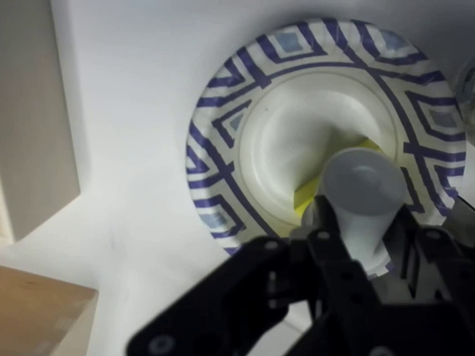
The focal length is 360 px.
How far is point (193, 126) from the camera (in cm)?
18.8
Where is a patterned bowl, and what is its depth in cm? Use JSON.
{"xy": [338, 56], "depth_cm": 18.9}
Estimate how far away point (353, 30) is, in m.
0.174
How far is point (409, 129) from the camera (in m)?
0.212
